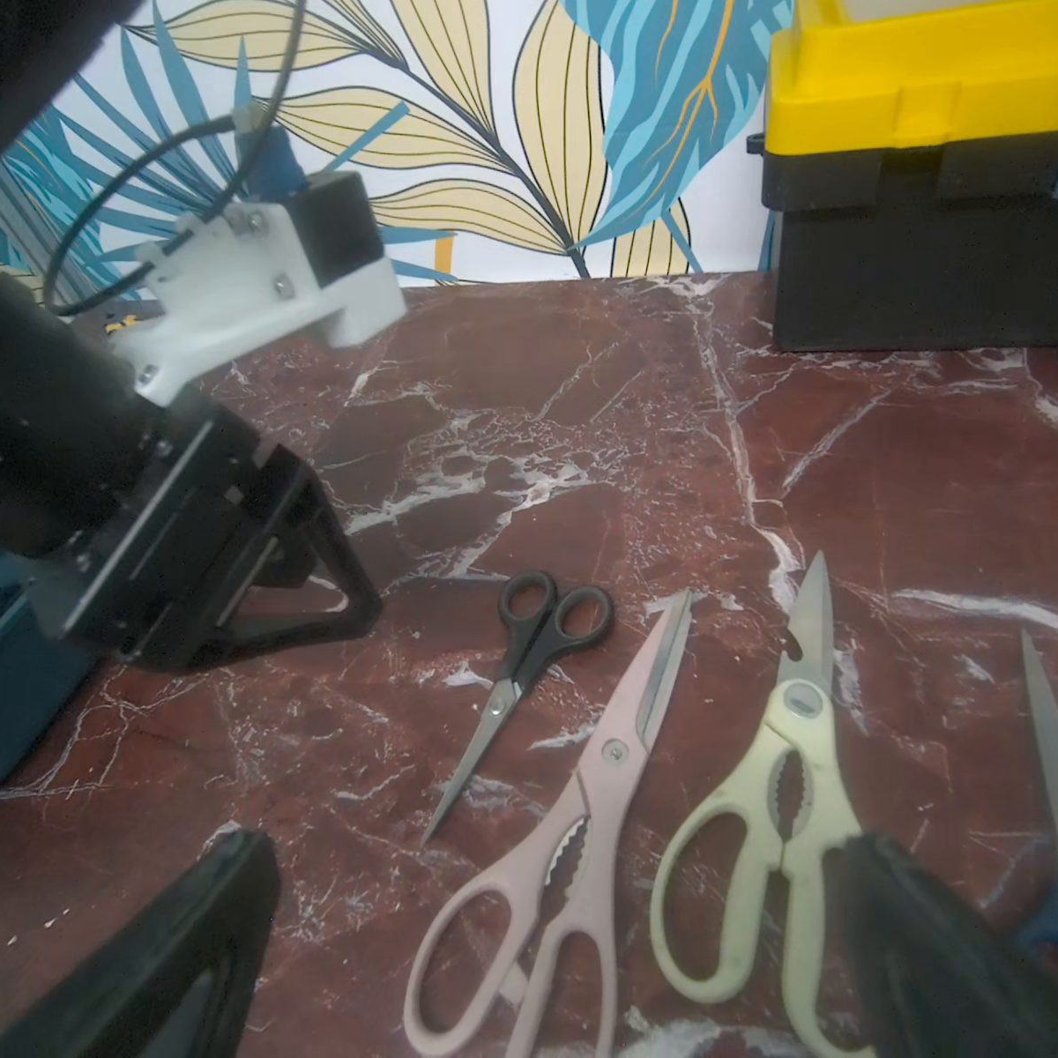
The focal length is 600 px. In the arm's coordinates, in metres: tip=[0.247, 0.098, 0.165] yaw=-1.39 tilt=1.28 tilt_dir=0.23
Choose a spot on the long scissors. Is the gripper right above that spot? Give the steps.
Long scissors: at (592, 802)
Going straight down, the gripper lands at: (627, 1040)
Error right in the image ≈ -0.007 m
Error up in the image ≈ 0.070 m
Image right, in the arm's axes = (cos(yaw), sin(yaw)) = (cos(-1.39), sin(-1.39)) = (0.180, -0.984)
Image up, in the arm's axes = (-sin(yaw), cos(yaw)) = (0.984, 0.180)
Move = error right * image right + error up * image up = -0.007 * (0.180, -0.984) + 0.070 * (0.984, 0.180) = (0.068, 0.019) m
Target = tip + move = (0.247, 0.098) + (0.068, 0.019) = (0.315, 0.117) m
Distance to move = sqrt(0.068^2 + 0.019^2) = 0.071 m
Lined up (within 0.02 m)? 0.071 >= 0.02, so no
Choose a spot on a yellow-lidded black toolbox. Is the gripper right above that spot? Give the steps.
Yellow-lidded black toolbox: at (1045, 170)
Going straight down, the gripper lands at: (627, 1040)
Error right in the image ≈ 0.255 m
Error up in the image ≈ 0.312 m
Image right, in the arm's axes = (cos(yaw), sin(yaw)) = (cos(-1.39), sin(-1.39)) = (0.180, -0.984)
Image up, in the arm's axes = (-sin(yaw), cos(yaw)) = (0.984, 0.180)
Move = error right * image right + error up * image up = 0.255 * (0.180, -0.984) + 0.312 * (0.984, 0.180) = (0.353, -0.195) m
Target = tip + move = (0.247, 0.098) + (0.353, -0.195) = (0.600, -0.097) m
Distance to move = sqrt(0.353^2 + (-0.195)^2) = 0.403 m
Lined up (within 0.02 m)? 0.403 >= 0.02, so no
